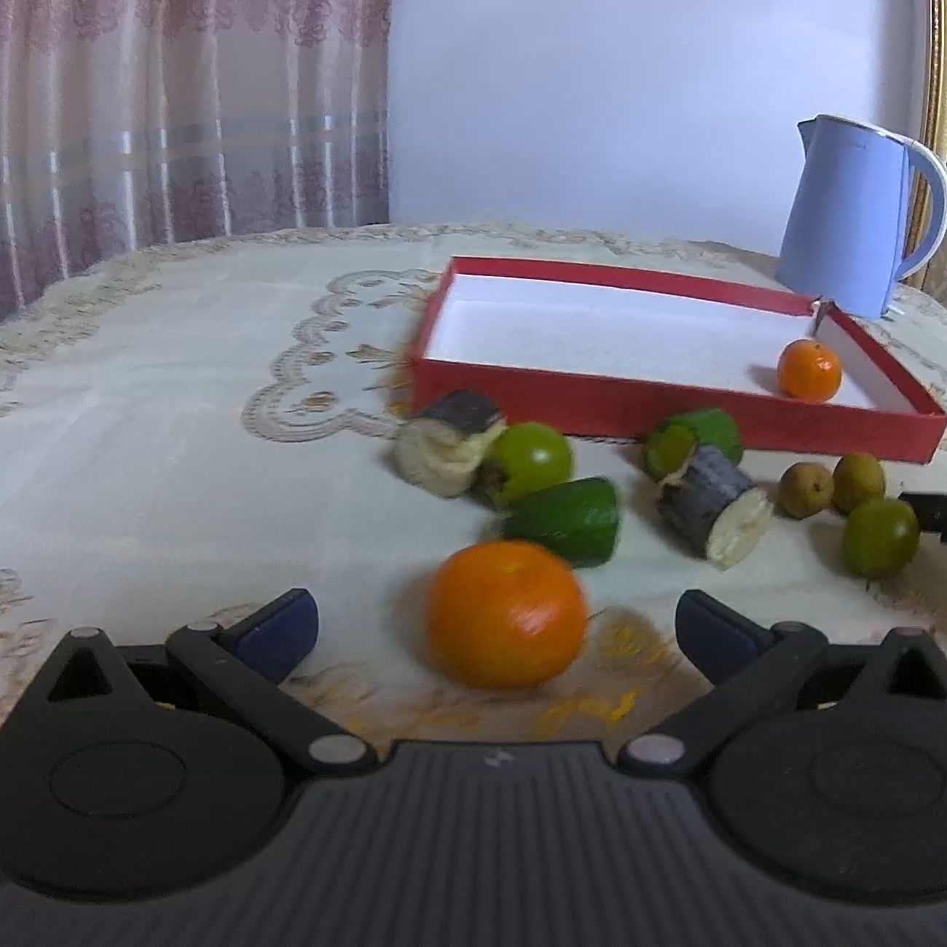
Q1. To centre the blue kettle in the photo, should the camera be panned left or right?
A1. right

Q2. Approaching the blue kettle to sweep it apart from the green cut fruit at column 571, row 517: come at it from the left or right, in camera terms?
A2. left

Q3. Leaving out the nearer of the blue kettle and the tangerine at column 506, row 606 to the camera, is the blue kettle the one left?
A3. yes

